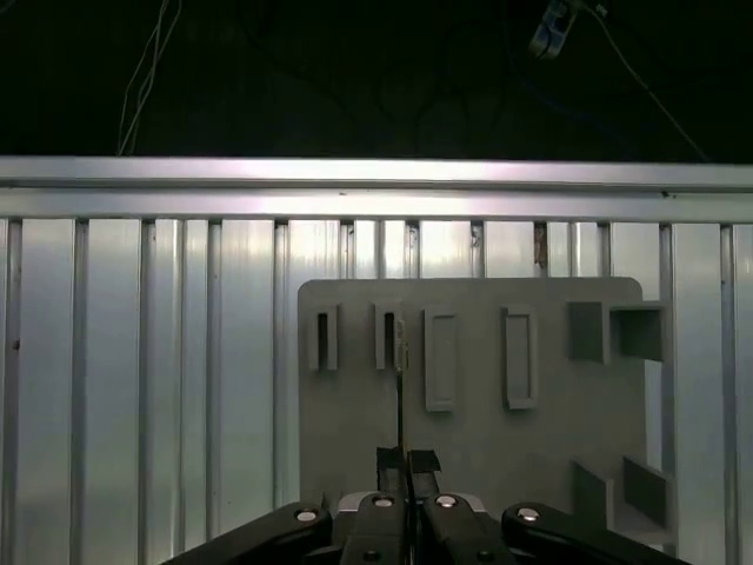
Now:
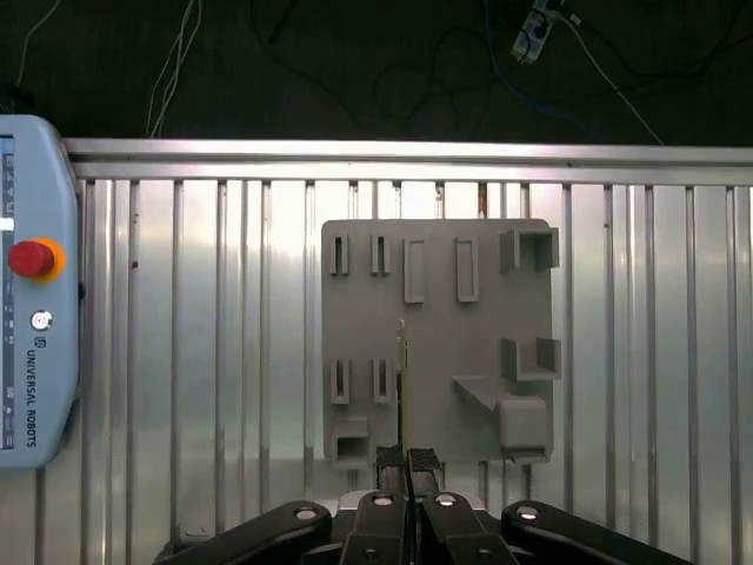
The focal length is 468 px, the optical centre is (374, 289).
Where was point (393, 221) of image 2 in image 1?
[407, 282]
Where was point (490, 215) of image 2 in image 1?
[552, 270]
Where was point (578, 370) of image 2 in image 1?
[683, 502]
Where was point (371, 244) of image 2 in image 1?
[374, 320]
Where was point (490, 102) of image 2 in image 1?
[505, 104]
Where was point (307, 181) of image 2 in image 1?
[277, 220]
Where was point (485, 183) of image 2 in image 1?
[544, 221]
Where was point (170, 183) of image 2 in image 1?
[69, 222]
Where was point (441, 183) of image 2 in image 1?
[479, 221]
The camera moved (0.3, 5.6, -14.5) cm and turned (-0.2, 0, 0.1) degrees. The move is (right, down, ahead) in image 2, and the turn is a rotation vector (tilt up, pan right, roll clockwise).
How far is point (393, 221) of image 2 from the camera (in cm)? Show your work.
In image 1: (407, 282)
Lens distortion: small
Without the rotation = (407, 282) rotated by (0.2, 0, -0.1) degrees = (407, 280)
Shift in y = 280 - 221 = 59 px
Pixels from centre = 280 - 289 = -9 px
Depth = (focal length · move down - pixels from centre · move ahead) / shift = (468 · 5.6 - (-9) · (-14.5)) / 59 = (2620.8 - 130.5) / 59 = 2490.3 / 59 = 42.2 cm
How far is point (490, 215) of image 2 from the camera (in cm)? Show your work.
In image 1: (552, 270)
Lens distortion: small
Without the rotation = (552, 270) rotated by (0.2, 0, -0.1) degrees = (552, 268)
Shift in x = 552 - 490 = 62 px
Pixels from centre = 552 - 374 = 178 px
Depth = (focal length · move right - pixels from centre · move ahead) / shift = (468 · 0.3 - 178 · (-14.5)) / 62 = (140.4 - (-2581)) / 62 = 2721.4 / 62 = 43.9 cm
